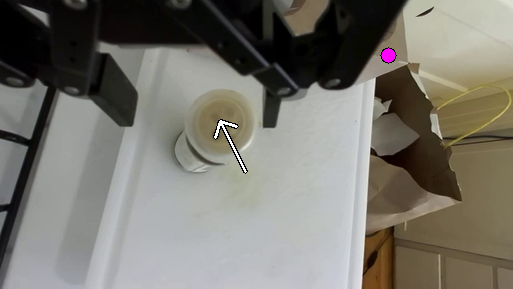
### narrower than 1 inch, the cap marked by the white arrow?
nope

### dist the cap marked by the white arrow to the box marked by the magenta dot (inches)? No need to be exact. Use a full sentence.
The cap marked by the white arrow and the box marked by the magenta dot are 8 inches apart.

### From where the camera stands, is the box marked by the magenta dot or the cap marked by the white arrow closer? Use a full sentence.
Out of the box marked by the magenta dot and the cap marked by the white arrow, closest to the camera is the cap.

